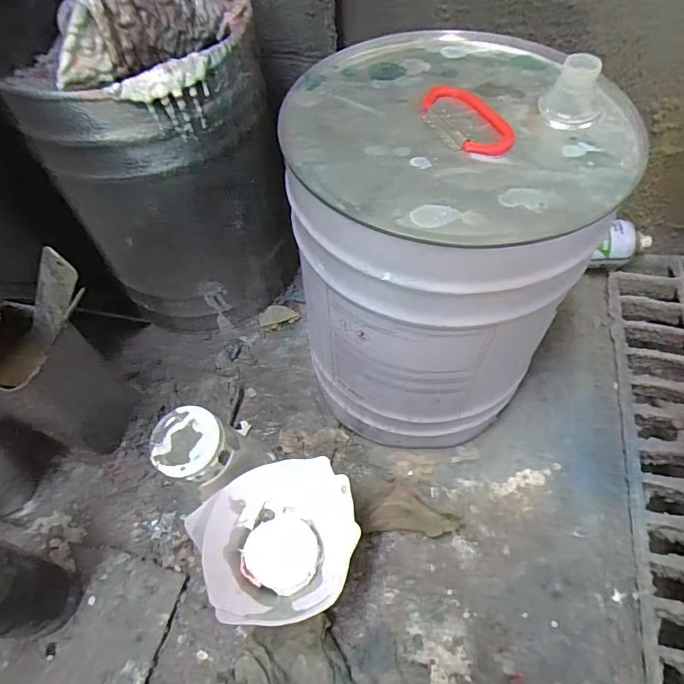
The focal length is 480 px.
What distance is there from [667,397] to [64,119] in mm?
721

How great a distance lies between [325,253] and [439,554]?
1.132 feet

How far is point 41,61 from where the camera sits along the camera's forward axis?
0.458 metres

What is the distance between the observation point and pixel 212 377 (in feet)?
2.029

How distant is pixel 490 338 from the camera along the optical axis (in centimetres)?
38.4

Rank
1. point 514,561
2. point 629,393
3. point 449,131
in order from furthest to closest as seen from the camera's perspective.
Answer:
point 629,393 → point 514,561 → point 449,131

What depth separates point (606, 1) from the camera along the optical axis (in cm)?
49.5

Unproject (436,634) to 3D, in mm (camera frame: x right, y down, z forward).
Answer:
(92, 286, 471)

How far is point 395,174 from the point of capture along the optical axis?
1.119 feet

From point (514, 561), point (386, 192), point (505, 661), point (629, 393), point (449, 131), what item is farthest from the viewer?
point (629, 393)

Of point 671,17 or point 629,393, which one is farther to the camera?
point 629,393

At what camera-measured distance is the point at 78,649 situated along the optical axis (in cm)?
46.2

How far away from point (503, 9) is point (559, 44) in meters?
0.074

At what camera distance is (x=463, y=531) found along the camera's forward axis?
52.9cm

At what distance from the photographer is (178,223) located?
0.515 m

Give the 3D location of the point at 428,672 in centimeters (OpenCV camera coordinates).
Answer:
(8.1, 30.9, 45.3)

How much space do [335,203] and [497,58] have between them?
8.93 inches

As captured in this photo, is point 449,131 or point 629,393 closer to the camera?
point 449,131

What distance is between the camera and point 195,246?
1.789 feet

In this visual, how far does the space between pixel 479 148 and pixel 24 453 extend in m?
0.571

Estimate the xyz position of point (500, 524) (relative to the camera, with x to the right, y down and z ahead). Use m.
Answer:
(0.173, 0.199, 0.528)

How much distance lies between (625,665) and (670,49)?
0.619 metres

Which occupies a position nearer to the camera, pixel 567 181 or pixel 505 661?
pixel 567 181
